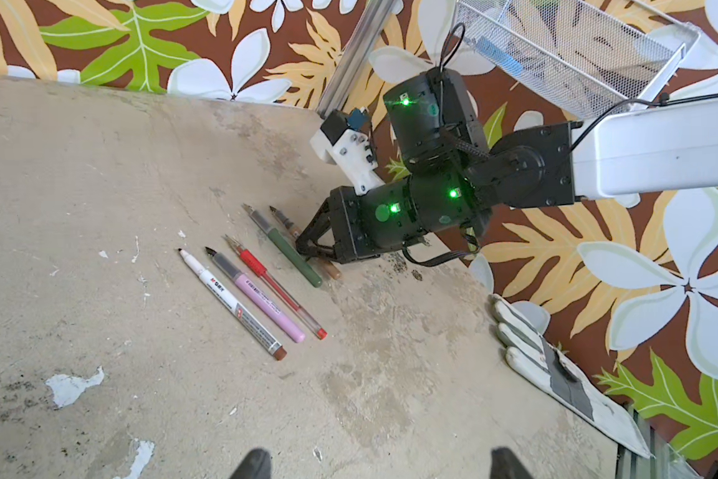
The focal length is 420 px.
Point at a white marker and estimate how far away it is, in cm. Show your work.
Position in the image: (210, 280)
Edges: (180, 249), (283, 357)
Span in pixels = sqrt((283 - 180)**2 + (357 - 249)**2) = 149 px
True span ~ 12.9 cm
Depth = focal length * true span / span in pixels = 420 * 12.9 / 149 = 36.4 cm
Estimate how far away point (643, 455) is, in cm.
56.8
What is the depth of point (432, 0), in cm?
73.2
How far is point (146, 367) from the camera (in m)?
0.291
